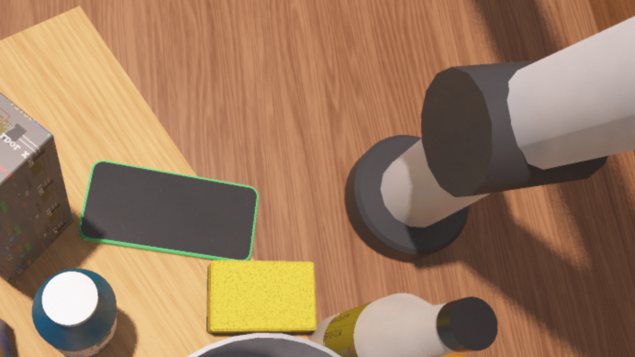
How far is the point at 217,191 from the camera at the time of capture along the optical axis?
580 millimetres

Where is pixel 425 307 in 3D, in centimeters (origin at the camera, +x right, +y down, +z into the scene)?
(6.8, 8.2, 41.1)

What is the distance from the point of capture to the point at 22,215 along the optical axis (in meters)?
0.413

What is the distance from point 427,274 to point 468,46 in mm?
265

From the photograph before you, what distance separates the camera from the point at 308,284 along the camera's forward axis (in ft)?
1.831

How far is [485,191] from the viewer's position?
17.05 inches

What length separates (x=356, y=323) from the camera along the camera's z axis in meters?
0.467

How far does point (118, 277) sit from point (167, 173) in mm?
98

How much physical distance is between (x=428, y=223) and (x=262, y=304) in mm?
165

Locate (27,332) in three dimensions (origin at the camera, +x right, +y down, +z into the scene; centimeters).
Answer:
(-22.9, 12.2, 50.8)

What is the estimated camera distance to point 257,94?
63.0cm

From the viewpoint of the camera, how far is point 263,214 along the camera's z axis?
59.5 cm

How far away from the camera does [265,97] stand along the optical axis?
63.1 centimetres

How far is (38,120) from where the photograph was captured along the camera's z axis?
561 mm

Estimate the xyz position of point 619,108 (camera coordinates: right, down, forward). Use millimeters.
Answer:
(152, -35, 330)
